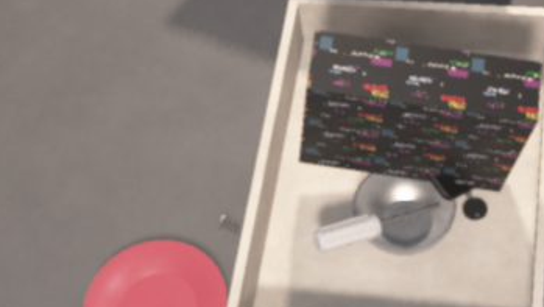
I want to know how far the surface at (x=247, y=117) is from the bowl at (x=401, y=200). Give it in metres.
0.2
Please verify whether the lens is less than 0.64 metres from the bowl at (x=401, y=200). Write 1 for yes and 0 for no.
0
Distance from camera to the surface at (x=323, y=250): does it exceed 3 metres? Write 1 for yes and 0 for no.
0
